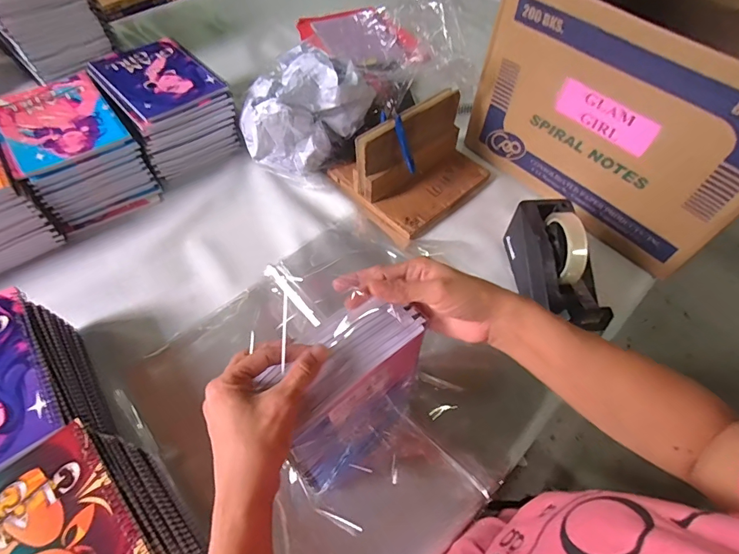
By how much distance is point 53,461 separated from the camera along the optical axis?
37.6 centimetres

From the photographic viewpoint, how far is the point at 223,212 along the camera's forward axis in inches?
26.60

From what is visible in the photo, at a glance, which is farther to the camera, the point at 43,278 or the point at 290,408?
the point at 43,278

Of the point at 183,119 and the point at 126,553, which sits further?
the point at 183,119

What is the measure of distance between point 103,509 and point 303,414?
209mm

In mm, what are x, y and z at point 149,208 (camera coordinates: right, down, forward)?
(-364, -113, 686)

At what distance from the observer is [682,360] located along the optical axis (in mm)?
1511

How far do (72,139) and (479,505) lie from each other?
0.723 meters

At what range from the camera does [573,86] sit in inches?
22.54

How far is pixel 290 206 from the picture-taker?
68.2 centimetres

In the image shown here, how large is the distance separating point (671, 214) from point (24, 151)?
0.897 metres

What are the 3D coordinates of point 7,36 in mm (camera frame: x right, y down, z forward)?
(-608, -405, 698)

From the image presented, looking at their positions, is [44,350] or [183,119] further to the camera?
[183,119]

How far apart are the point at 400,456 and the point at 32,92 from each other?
778mm

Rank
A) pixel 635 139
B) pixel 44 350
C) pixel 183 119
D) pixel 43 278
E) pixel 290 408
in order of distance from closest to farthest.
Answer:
pixel 290 408
pixel 44 350
pixel 635 139
pixel 43 278
pixel 183 119

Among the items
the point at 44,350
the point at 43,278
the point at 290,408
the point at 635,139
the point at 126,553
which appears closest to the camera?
the point at 290,408

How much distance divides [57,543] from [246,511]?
0.699 feet

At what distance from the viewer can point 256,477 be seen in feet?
0.874

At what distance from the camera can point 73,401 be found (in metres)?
0.439

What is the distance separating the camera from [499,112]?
689mm

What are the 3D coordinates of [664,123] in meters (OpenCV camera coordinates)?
(0.361, -0.188, 0.509)

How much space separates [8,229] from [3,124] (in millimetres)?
166

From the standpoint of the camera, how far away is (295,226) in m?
0.661
